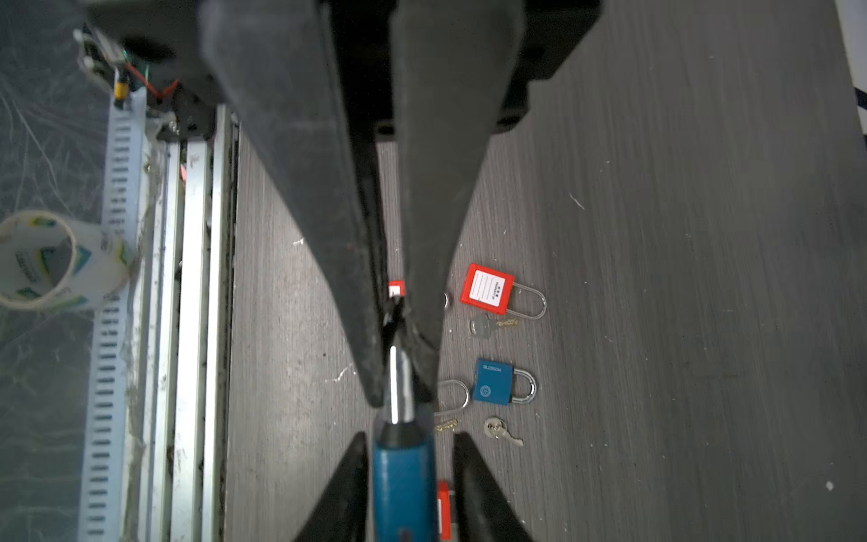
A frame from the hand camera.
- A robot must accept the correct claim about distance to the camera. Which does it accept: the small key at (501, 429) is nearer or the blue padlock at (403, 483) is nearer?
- the blue padlock is nearer
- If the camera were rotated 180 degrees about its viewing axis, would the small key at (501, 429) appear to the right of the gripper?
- no
